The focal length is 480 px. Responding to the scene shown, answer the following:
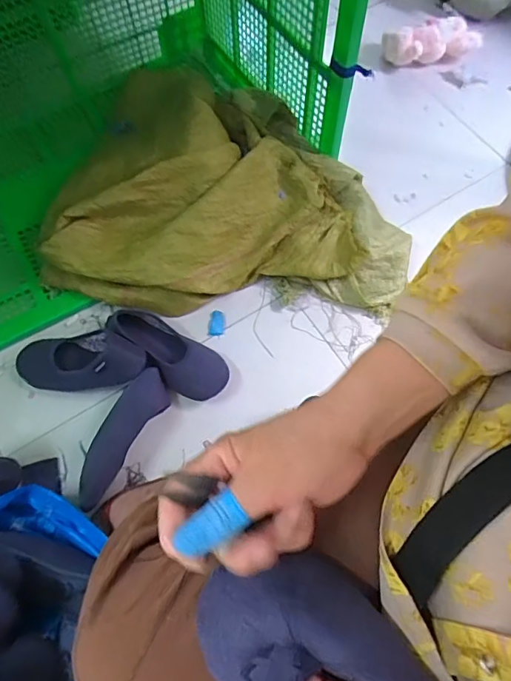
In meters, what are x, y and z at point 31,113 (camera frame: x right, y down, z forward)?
(-0.525, -0.532, 1.114)

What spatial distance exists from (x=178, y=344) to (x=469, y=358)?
64.8 centimetres

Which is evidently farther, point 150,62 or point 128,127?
point 150,62

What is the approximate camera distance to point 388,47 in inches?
45.98

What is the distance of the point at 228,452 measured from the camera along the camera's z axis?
0.28 metres

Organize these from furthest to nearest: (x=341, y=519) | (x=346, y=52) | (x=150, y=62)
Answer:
(x=150, y=62) → (x=346, y=52) → (x=341, y=519)

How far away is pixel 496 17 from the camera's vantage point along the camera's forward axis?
1.26m

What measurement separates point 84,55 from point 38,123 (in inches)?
7.42

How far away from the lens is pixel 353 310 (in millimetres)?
939

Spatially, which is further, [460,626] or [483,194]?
[483,194]

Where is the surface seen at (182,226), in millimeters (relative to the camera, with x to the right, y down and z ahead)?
(-134, -210, 874)

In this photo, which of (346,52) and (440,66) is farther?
(440,66)

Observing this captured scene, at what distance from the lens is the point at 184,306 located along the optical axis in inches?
37.29

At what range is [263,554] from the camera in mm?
263

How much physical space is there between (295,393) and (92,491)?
15.38 inches

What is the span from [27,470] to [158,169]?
0.57 metres

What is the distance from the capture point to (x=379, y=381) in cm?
28.5

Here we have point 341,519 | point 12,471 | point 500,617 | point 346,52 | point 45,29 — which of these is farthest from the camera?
point 45,29

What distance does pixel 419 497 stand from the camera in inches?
12.70

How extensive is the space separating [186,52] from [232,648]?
4.298ft

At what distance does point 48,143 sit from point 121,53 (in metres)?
0.28

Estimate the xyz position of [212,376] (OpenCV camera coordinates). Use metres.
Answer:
(-0.078, 0.065, 0.856)

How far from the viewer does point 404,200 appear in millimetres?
1069
